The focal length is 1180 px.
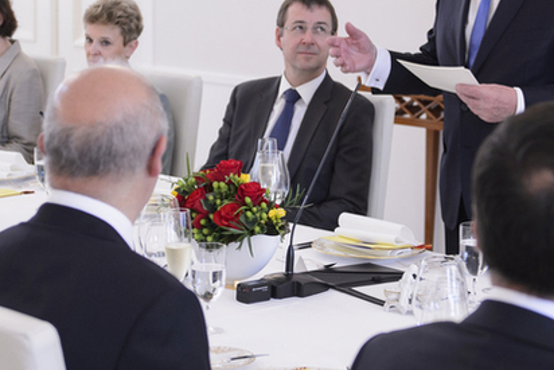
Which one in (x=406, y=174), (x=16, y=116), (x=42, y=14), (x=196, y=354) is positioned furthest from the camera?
(x=42, y=14)

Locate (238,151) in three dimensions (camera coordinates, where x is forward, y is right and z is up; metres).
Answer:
(3.69, -0.12, 0.11)

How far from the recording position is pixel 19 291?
1.50 meters

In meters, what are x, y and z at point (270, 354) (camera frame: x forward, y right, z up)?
(1.97, -0.01, -0.28)

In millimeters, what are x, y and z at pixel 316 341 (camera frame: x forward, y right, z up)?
(2056, 67, -268)

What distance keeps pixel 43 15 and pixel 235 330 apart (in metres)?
4.68

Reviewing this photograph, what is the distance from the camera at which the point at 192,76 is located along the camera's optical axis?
3958 mm

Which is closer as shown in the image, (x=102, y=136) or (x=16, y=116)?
(x=102, y=136)

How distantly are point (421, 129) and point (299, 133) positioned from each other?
1.46 metres

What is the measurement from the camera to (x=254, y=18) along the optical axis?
5.35m

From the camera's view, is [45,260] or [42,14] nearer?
[45,260]

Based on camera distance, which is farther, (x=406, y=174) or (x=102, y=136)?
(x=406, y=174)

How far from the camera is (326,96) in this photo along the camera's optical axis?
3.50 metres

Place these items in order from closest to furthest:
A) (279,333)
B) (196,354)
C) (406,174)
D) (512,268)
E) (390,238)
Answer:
(512,268)
(196,354)
(279,333)
(390,238)
(406,174)

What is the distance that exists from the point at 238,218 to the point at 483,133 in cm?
120

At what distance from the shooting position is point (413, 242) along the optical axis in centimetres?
273

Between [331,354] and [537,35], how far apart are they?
59.3 inches

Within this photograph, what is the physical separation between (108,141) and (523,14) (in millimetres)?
1908

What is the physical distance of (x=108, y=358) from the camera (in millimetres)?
1407

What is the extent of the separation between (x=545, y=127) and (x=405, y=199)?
3.79 m

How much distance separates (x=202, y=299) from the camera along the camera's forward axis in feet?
6.73

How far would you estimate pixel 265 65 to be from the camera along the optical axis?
209 inches

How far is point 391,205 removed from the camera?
5.03 m
